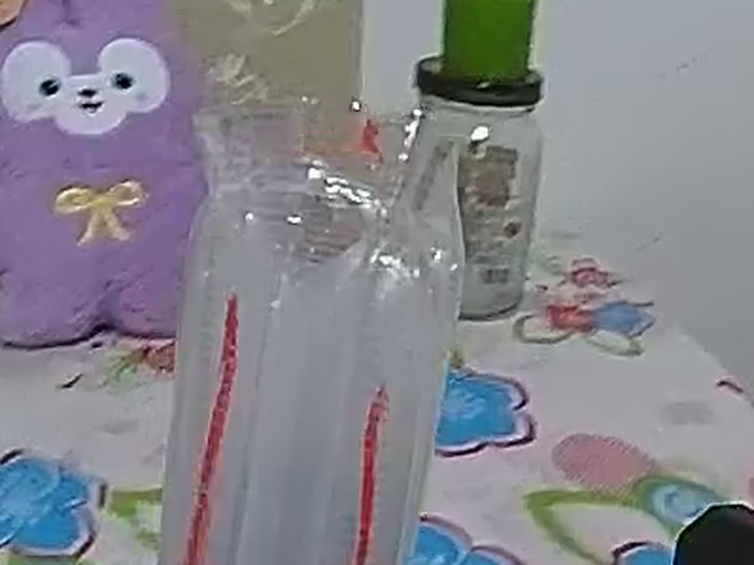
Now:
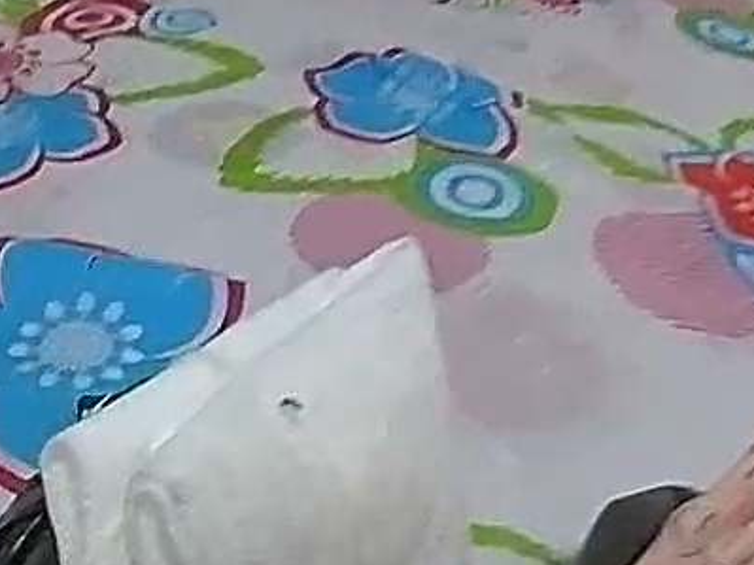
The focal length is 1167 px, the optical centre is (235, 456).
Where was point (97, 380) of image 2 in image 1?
out of view
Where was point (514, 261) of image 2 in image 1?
out of view
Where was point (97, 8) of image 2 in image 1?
out of view
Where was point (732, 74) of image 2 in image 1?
hidden
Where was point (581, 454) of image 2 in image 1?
out of view
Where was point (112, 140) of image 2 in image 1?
out of view
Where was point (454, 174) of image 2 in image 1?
out of view
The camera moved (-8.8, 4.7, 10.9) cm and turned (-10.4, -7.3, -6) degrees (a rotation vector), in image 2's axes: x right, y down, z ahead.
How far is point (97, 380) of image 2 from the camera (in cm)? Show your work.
Match in image 1: out of view, so can't triangulate
Depth ≈ 26.2 cm
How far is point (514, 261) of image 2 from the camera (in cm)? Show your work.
Match in image 1: out of view, so can't triangulate
Depth ≈ 30.6 cm
